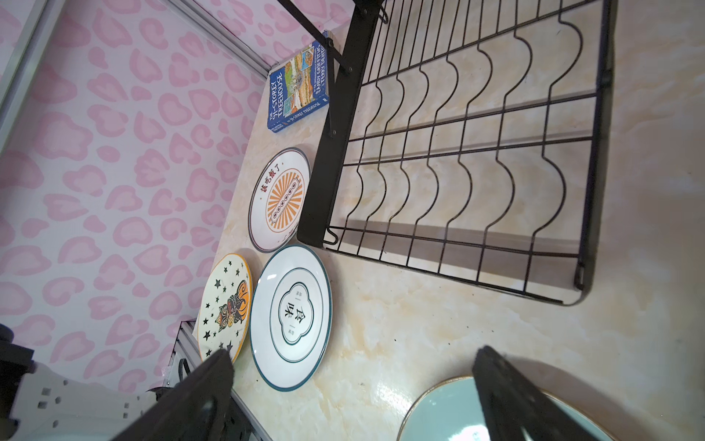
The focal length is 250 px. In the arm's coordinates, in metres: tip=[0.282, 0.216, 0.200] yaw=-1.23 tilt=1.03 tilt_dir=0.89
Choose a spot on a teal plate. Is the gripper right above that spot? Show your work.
Teal plate: pixel (444, 417)
Spot straight below the gripper: (480, 336)
Offset right in the image: about -0.036 m
Offset up in the image: about -0.064 m
Image right, in the arm's axes = (cos(yaw), sin(yaw)) = (cos(-1.23), sin(-1.23)) = (0.334, -0.942)
Image up, in the arm's axes = (-sin(yaw), cos(yaw)) = (0.942, 0.334)
Move = offset right * image right + offset up * image up = -0.036 * (0.334, -0.942) + (-0.064) * (0.942, 0.334) = (-0.072, 0.013) m
New position = tip + move = (0.282, 0.216) + (-0.072, 0.013) = (0.210, 0.229) m
Length of the move = sqrt((-0.072)^2 + 0.013^2) = 0.073 m
Lined up (within 0.02 m)? 0.073 >= 0.02, so no
